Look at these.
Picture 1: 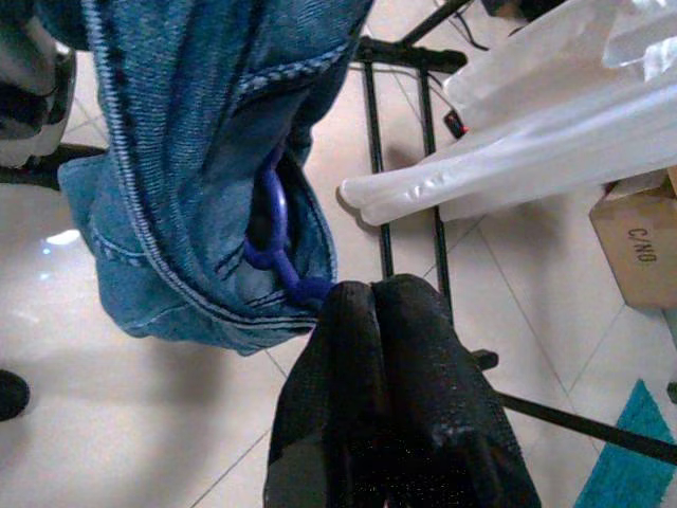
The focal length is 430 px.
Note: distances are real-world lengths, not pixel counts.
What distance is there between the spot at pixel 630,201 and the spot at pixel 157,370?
113.7 cm
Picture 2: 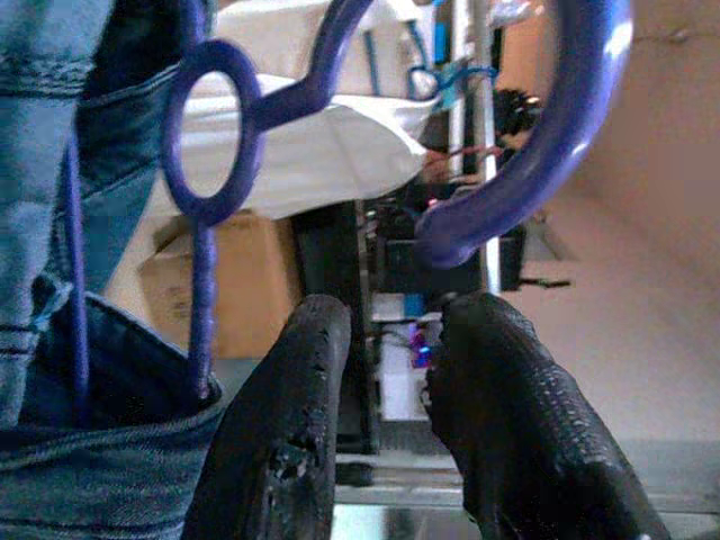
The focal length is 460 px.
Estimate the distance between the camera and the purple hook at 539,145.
7.5 cm
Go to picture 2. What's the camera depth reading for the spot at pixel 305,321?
8.4 cm
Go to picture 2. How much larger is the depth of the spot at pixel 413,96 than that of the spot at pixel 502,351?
52.2 cm
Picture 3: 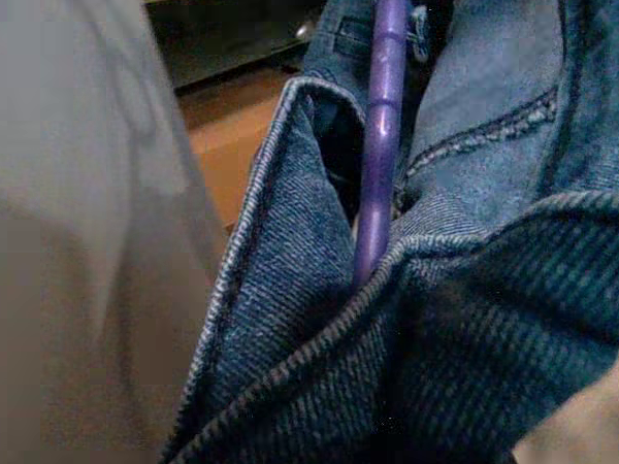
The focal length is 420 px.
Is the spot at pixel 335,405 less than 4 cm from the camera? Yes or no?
no
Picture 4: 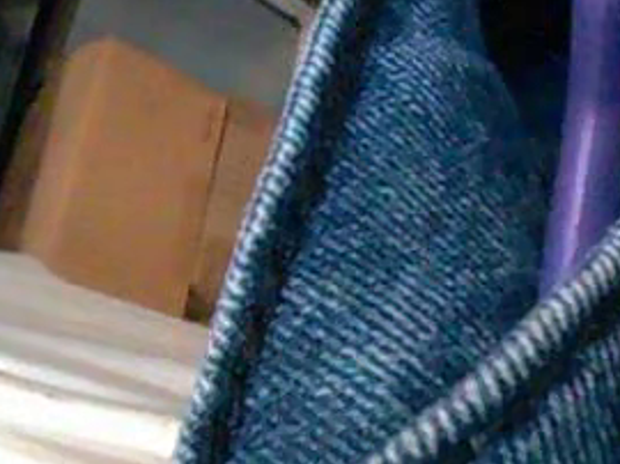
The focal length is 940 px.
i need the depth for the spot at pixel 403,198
7.7 cm
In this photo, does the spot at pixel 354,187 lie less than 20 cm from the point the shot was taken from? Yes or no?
yes
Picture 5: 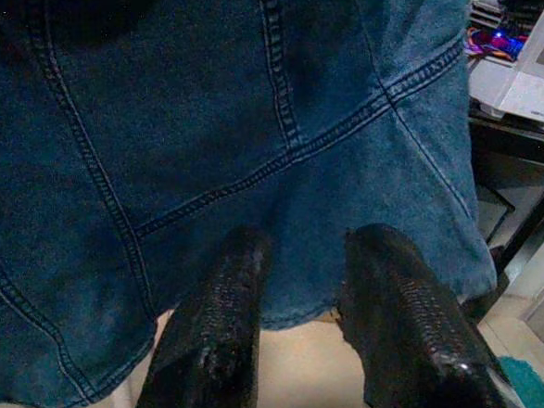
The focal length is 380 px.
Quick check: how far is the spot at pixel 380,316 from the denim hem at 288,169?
12.5 cm
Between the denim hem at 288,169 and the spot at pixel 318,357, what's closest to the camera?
the denim hem at 288,169
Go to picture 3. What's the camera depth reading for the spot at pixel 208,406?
6.0 cm
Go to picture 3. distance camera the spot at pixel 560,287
5.7 cm
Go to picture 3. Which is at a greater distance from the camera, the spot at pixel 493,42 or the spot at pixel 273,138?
the spot at pixel 493,42
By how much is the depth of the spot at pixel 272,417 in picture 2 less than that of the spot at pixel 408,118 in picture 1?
80.6 cm
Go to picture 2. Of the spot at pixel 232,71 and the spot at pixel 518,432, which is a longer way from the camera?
the spot at pixel 232,71
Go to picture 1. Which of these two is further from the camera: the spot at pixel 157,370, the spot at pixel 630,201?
the spot at pixel 630,201
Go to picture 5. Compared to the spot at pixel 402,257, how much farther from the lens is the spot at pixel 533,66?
63.3 cm
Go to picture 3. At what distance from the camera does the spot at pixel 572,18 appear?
8.8 cm
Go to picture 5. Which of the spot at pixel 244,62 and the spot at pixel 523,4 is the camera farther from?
the spot at pixel 523,4
